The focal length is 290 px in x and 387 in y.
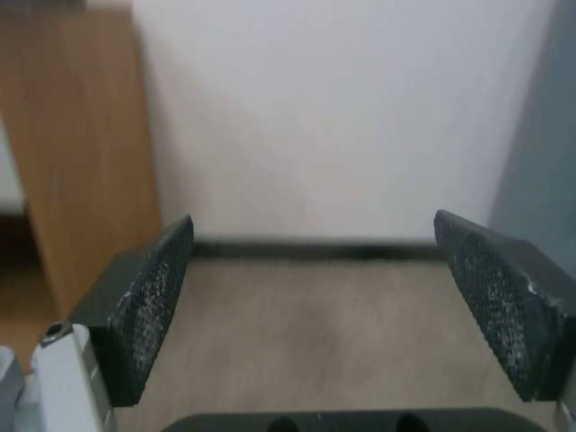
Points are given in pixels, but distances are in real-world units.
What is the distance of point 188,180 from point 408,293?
56.6 centimetres

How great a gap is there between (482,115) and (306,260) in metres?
0.486

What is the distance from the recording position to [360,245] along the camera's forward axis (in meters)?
0.774

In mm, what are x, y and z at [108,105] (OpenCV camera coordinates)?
(-296, -137, 472)

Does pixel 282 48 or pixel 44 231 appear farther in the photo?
pixel 282 48

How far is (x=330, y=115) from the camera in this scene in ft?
2.104

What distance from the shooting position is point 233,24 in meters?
0.566

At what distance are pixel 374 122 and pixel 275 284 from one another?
1.192 feet

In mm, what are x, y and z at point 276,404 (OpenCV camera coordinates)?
(-20, 230, 473)

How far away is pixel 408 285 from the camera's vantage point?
0.730 m

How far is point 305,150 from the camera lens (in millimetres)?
668

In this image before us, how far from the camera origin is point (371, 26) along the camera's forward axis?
1.895 ft

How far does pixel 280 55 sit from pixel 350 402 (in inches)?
20.03

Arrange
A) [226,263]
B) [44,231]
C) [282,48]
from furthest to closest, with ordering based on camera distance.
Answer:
[226,263]
[282,48]
[44,231]

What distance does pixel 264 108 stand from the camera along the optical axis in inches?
24.77

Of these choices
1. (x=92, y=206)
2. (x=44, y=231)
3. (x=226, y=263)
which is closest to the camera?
(x=44, y=231)

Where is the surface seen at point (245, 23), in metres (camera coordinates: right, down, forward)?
(-0.085, -0.284, 0.566)

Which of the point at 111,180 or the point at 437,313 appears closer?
the point at 111,180

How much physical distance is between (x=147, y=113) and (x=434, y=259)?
767mm

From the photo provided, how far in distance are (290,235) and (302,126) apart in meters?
0.214

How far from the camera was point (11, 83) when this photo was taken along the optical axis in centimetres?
30.3

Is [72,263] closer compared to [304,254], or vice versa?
[72,263]

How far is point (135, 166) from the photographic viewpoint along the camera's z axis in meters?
0.570
